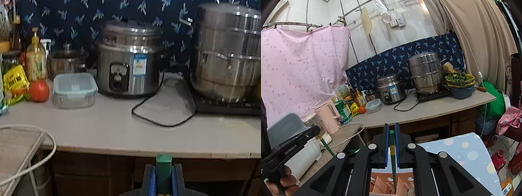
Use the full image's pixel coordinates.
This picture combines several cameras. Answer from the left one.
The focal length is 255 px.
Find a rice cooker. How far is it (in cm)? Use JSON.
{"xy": [130, 63], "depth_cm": 84.7}
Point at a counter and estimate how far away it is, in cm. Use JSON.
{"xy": [204, 130], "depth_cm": 75.9}
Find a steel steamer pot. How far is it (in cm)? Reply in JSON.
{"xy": [231, 58], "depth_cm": 77.6}
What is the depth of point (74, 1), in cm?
101.8
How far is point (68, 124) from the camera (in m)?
0.714
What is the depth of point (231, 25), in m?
0.746
